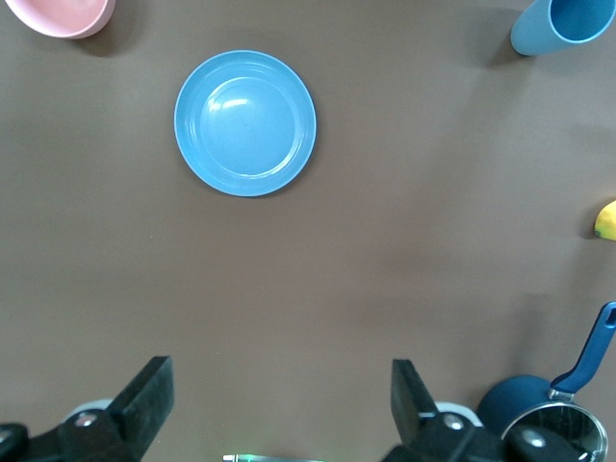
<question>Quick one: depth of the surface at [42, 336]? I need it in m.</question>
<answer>0.607 metres</answer>
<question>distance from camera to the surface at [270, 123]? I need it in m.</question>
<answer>0.539 metres</answer>
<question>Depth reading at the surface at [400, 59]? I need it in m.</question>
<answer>0.530 metres</answer>
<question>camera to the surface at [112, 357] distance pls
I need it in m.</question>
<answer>0.616 metres</answer>
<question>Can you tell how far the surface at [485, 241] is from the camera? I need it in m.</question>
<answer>0.584 metres</answer>
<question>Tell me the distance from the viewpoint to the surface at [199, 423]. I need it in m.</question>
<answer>0.643 metres</answer>
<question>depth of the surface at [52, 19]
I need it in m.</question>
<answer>0.497 metres</answer>
